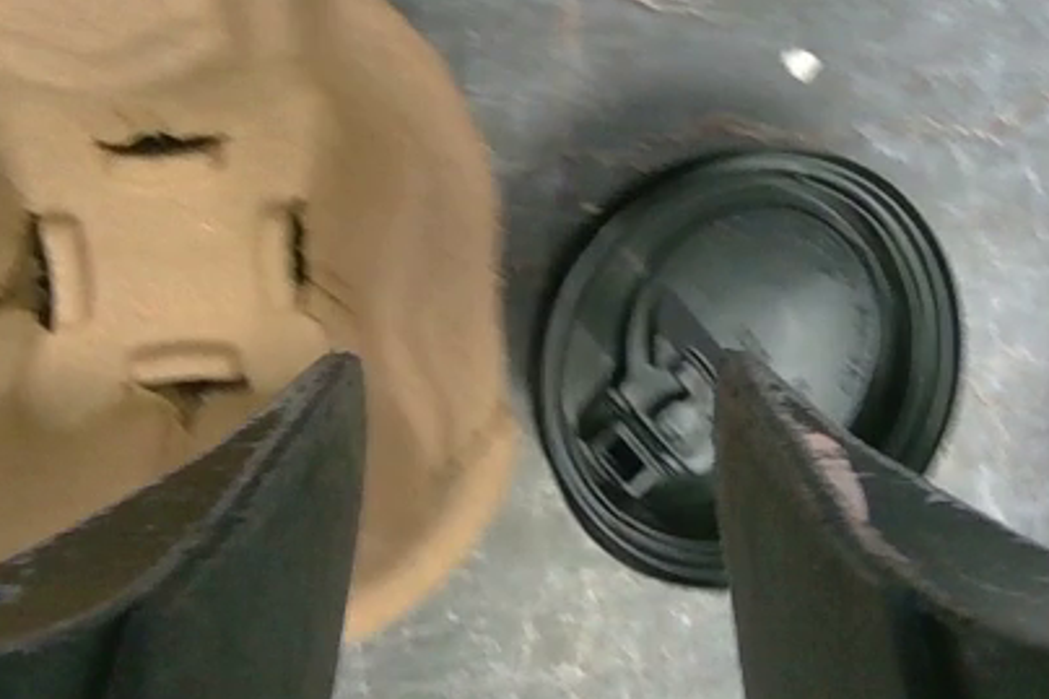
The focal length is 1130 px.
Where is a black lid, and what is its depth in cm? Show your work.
Location: (764, 255)
Edges: (552, 460), (931, 239)
Apparent span = √((931 − 552)² + (460 − 239)²) = 439 px
True span ≈ 9.3 cm
Distance from the camera = focal length × true span ÷ apparent span = 1130 × 9.3 ÷ 439 = 23.9 cm
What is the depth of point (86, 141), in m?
0.18
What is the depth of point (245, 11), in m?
0.15
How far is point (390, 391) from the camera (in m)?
0.17
